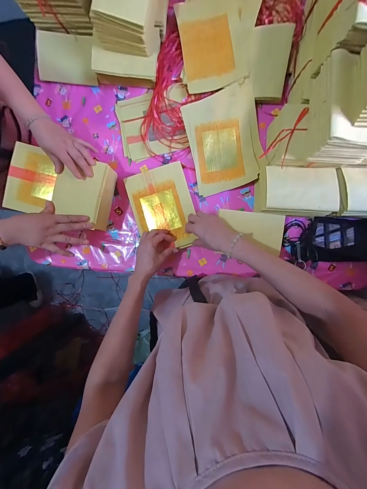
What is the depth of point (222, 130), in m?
0.573
